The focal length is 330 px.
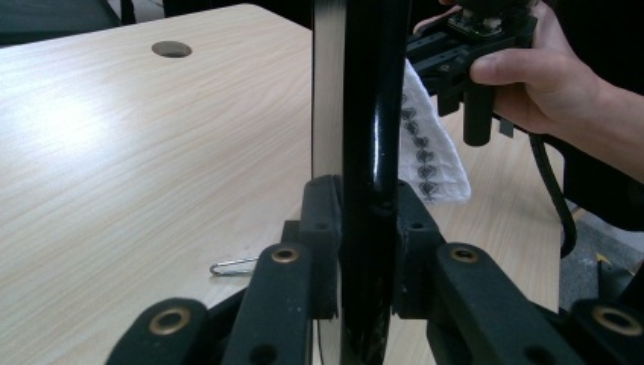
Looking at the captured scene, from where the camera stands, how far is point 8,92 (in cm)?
31.4

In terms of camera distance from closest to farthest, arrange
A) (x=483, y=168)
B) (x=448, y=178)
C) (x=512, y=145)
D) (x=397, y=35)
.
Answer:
(x=397, y=35), (x=448, y=178), (x=483, y=168), (x=512, y=145)

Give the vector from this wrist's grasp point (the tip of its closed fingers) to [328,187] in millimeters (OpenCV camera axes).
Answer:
(-8, -6, -12)

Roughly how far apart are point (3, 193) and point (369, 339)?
291 mm

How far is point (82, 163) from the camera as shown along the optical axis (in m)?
0.273

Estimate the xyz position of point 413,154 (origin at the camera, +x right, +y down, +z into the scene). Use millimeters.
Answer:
(58, -18, 210)

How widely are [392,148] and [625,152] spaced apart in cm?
30.9

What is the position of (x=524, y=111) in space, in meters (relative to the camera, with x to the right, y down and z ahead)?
(0.165, -0.058, 0.267)

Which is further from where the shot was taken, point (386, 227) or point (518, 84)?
point (518, 84)

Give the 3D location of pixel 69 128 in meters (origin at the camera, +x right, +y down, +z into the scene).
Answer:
(-0.231, -0.049, 0.298)

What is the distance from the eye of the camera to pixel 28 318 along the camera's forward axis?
0.188 metres

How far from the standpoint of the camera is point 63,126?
0.297 meters

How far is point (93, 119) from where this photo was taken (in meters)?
0.313

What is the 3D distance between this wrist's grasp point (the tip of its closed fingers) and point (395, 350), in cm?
15.7

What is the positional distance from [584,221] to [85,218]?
1721 millimetres

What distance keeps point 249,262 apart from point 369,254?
185mm

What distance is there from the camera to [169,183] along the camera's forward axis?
0.279 m

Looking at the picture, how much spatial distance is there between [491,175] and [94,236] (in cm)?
40.0

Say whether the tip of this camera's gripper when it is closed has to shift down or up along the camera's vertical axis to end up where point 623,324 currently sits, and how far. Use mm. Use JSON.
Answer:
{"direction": "down", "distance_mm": 17}

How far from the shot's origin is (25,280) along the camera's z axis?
0.660ft

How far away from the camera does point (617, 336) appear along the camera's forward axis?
0.172ft

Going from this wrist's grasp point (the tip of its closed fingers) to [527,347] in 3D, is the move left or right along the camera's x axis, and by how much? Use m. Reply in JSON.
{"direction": "right", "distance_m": 0.021}

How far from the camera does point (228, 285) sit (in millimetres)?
228

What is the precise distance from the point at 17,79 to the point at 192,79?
16.5cm

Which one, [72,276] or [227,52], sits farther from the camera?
[227,52]

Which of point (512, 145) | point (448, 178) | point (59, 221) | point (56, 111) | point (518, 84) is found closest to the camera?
point (448, 178)

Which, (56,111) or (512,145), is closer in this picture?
(56,111)
